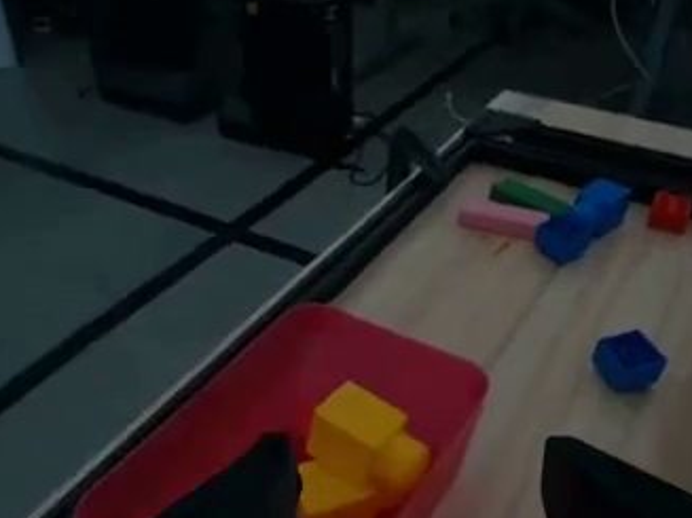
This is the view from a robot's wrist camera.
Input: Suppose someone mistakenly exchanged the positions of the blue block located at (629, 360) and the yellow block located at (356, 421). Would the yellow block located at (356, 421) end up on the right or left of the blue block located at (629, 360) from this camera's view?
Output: Right.
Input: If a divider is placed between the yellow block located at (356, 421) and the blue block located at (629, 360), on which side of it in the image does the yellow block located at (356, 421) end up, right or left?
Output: Left.
